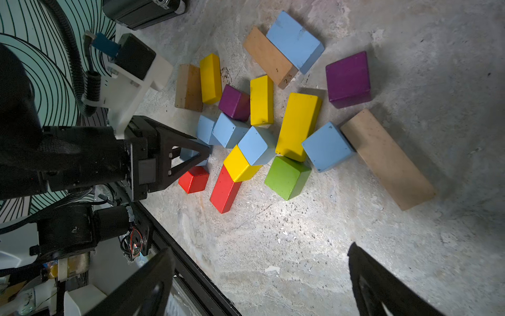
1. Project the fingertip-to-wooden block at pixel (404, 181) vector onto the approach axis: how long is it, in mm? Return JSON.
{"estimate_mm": 47}
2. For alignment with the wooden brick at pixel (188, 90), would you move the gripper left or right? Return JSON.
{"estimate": "left"}
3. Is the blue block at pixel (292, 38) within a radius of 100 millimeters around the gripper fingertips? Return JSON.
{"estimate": false}
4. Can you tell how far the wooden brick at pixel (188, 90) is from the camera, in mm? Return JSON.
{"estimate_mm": 258}
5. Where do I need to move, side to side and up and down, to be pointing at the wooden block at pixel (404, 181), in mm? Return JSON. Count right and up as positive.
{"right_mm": 107, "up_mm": 14}
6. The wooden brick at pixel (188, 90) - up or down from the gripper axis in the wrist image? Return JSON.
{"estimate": "up"}
